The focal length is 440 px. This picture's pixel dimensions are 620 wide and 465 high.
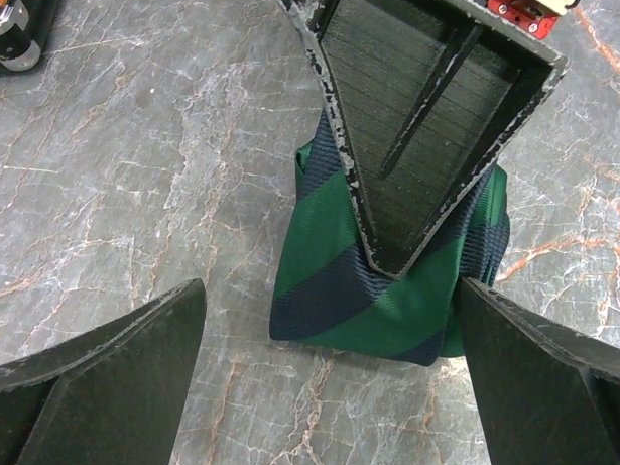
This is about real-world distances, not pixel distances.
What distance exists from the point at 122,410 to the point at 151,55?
23.0 centimetres

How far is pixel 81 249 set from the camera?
0.220 metres

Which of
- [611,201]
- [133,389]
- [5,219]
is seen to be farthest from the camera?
[5,219]

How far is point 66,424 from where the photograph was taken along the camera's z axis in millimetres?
75

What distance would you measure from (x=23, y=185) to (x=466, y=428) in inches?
9.75

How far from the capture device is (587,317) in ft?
0.594

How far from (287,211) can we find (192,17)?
149 millimetres

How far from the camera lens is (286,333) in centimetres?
16.2

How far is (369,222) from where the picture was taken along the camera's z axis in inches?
5.31

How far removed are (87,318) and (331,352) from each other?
11.4cm

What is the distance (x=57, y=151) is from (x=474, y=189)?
0.222 meters

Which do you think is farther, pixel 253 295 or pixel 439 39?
pixel 253 295

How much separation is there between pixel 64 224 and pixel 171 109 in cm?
8.3

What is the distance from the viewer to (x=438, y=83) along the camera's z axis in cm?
11.1

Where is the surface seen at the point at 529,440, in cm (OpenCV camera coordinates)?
(4.8, 4.6, 9.2)

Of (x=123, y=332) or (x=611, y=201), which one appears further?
(x=611, y=201)

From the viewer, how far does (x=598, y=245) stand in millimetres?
193

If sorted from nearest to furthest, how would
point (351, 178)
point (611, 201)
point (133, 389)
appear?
point (133, 389), point (351, 178), point (611, 201)

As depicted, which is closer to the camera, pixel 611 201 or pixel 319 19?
pixel 319 19

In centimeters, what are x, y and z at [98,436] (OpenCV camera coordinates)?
(-4.0, 3.9, 8.4)

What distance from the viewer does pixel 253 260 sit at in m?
0.208

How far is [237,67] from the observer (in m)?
0.255

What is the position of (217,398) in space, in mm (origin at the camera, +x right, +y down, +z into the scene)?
(-39, 70, 186)
